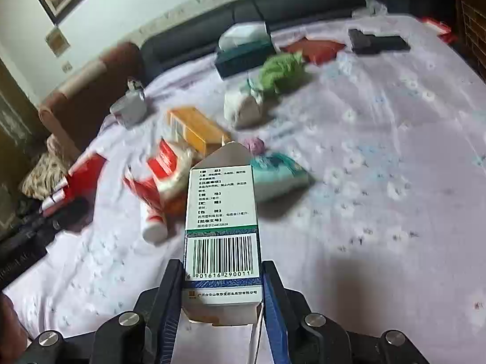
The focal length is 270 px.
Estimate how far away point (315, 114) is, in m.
0.354
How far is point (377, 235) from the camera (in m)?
0.199
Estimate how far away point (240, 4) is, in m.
1.385
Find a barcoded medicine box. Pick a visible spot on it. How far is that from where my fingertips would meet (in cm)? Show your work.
Where the fingertips would meet: pixel (221, 271), depth ≈ 12.9 cm
Barcoded medicine box: pixel (222, 291), depth ≈ 10.9 cm
Forward = object depth − fingertip depth = 10.9 − 12.9 = -2.0 cm
Right of the fingertips ≈ 0.0 cm
Down from the fingertips ≈ 0.3 cm
Distance = √(forward² + right² + down²) = √((-2.0)² + 0.0² + 0.3²) = 2.0 cm
